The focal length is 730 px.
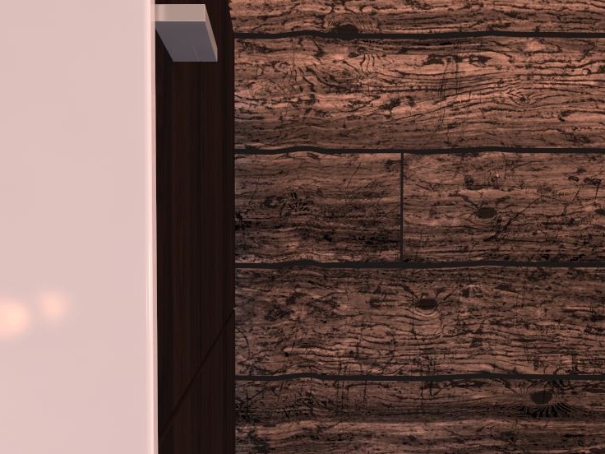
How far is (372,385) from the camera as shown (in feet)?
4.06

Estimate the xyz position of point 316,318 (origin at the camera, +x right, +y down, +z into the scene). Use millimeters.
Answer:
(23, 156, 1231)

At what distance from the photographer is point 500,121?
4.11ft

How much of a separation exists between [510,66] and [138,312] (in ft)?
3.60

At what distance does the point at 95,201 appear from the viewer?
0.29 metres

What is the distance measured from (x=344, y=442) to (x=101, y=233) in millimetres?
1026

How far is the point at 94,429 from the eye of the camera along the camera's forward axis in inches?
11.5

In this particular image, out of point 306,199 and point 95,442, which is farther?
point 306,199

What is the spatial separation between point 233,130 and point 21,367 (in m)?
0.70

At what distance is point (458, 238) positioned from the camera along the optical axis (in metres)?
1.24

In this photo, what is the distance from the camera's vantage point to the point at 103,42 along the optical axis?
0.97 ft

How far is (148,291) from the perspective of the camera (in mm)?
291

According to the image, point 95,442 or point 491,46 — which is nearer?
point 95,442

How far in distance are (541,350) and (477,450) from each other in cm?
20

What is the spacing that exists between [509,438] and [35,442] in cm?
110

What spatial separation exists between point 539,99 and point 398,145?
0.25 metres

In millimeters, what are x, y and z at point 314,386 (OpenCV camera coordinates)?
(20, 272, 1232)

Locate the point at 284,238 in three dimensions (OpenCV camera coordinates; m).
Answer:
(-0.03, 0.02, 1.23)

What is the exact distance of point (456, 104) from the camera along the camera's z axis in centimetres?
125

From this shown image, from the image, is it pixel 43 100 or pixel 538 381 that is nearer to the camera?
pixel 43 100

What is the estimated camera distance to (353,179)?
1.24 m
